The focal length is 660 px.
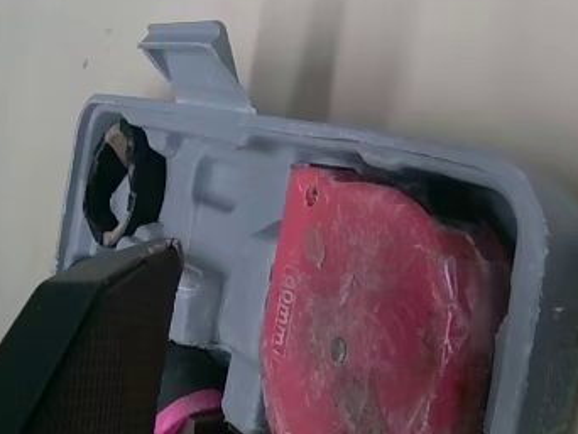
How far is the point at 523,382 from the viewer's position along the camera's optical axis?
90 mm

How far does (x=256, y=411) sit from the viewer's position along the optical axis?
0.158 meters

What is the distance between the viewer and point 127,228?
0.712ft

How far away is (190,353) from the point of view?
0.592ft

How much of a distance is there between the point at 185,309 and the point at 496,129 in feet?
0.328

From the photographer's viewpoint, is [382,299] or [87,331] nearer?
[87,331]

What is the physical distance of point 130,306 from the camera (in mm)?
83

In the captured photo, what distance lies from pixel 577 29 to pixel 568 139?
0.061ft

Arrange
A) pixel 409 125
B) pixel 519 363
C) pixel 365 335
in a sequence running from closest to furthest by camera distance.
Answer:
pixel 519 363 < pixel 365 335 < pixel 409 125

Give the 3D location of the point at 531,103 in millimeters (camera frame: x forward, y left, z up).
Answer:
(112, -42, 20)

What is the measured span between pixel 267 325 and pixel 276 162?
37 millimetres

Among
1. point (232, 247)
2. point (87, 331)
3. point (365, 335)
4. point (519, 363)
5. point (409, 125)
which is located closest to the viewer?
point (87, 331)

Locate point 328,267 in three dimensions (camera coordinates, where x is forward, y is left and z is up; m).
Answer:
(0.125, -0.008, -0.009)

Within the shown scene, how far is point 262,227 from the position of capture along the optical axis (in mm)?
159

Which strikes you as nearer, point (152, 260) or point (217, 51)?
point (152, 260)

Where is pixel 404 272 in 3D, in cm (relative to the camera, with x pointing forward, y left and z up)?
(10.5, -1.8, -0.9)

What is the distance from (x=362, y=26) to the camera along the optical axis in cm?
15.2

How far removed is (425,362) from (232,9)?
0.469 feet

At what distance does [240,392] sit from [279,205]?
1.87 inches

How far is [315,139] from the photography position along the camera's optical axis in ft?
0.429

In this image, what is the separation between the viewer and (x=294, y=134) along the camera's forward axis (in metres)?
0.135

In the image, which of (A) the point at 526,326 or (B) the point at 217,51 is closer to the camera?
(A) the point at 526,326

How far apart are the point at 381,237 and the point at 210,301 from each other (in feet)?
0.259
